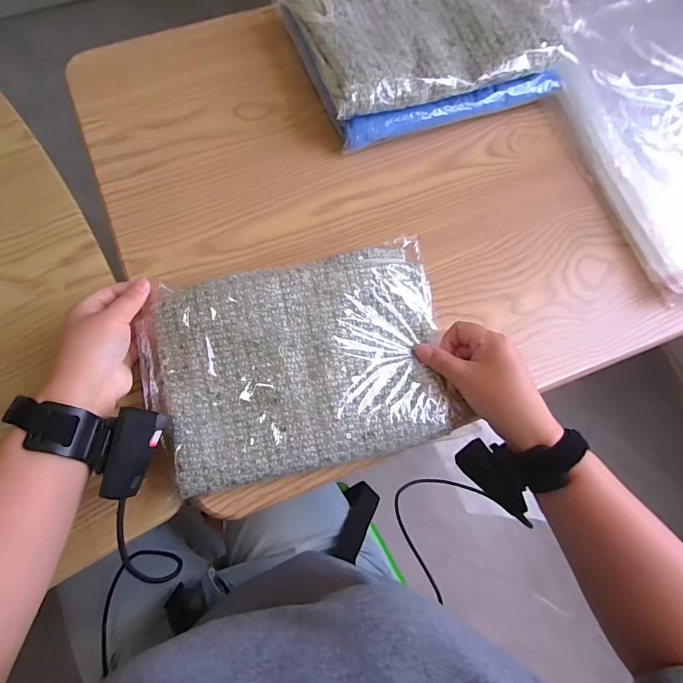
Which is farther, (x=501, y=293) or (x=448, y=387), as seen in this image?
(x=501, y=293)

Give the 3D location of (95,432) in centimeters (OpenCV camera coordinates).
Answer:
(-18.9, 7.1, 29.2)

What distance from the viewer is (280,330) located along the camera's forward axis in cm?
35.8

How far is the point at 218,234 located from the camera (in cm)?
44.5

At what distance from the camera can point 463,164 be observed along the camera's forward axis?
0.509 metres

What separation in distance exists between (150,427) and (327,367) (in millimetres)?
153

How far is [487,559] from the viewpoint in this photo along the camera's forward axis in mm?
1075

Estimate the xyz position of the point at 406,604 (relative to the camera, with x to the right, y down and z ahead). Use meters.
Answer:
(0.039, 0.164, 0.249)

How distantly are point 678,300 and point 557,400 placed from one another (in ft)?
3.429

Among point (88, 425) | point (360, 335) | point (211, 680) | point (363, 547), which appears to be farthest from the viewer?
point (363, 547)

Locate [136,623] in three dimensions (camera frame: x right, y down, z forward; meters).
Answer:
(-0.258, 0.353, 0.469)

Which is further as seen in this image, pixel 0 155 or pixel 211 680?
pixel 0 155

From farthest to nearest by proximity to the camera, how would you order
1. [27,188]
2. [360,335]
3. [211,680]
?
[27,188], [360,335], [211,680]

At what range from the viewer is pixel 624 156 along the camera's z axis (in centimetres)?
50.3

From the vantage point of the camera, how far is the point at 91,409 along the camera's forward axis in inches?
11.50

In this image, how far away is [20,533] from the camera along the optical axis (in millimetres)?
246

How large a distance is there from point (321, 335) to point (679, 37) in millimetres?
596

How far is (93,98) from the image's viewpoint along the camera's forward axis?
48.2 centimetres

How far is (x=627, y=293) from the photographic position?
0.484 m

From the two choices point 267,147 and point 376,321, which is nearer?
point 376,321

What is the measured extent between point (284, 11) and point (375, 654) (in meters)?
0.665

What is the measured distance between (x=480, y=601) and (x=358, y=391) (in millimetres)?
998

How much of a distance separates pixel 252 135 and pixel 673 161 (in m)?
0.488
